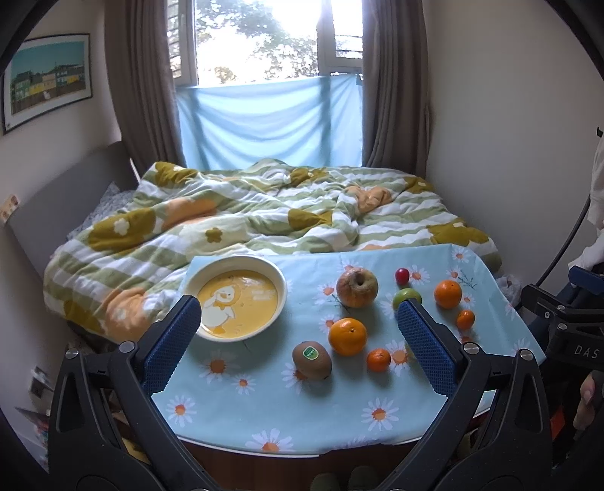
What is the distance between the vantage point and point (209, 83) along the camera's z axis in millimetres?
1313

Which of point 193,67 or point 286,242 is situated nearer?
point 286,242

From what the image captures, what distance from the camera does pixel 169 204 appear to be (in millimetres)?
891

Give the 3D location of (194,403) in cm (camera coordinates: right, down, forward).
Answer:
(-15.7, 25.5, 24.7)

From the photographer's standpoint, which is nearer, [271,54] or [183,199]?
[183,199]

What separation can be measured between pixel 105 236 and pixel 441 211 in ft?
4.778

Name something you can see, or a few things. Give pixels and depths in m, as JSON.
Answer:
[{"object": "kiwi", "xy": [312, 359], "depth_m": 0.285}]

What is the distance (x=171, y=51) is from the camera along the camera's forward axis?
1092 millimetres

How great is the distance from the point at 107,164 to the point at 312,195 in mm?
1353

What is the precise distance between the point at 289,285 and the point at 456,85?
4.247 ft

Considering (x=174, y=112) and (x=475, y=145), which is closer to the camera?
(x=475, y=145)

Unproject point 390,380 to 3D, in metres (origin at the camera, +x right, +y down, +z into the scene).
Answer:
(0.133, 0.221, 0.274)

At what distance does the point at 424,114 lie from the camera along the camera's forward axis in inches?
47.39

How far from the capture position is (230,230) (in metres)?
0.865

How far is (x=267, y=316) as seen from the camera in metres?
0.378

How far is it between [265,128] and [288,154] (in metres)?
0.255

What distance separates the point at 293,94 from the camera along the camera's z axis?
1.381 m

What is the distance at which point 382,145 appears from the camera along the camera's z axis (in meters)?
1.414
